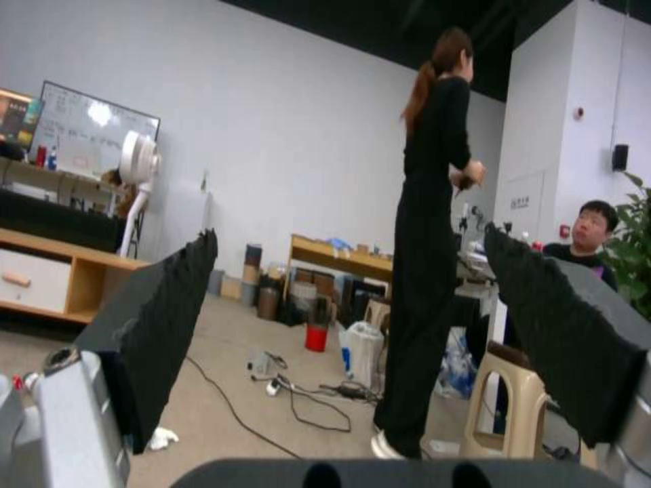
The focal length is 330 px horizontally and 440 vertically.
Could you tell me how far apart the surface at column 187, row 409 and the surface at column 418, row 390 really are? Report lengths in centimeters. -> 98.6 cm
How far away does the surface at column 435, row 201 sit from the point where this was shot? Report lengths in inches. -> 53.5 in
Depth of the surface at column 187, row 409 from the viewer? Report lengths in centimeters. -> 143.1 cm
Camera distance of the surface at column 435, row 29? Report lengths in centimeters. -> 527.5 cm
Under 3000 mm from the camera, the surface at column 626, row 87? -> Nope
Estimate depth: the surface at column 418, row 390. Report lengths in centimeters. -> 132.4 cm
